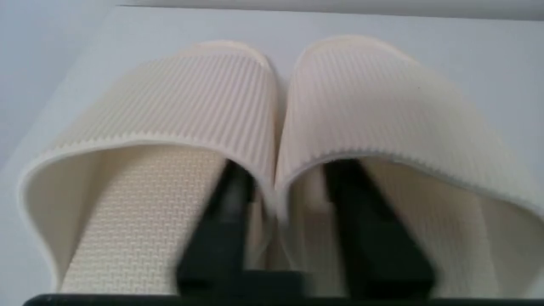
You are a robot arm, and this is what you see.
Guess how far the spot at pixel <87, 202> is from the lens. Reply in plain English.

It's about 6.0 in away.

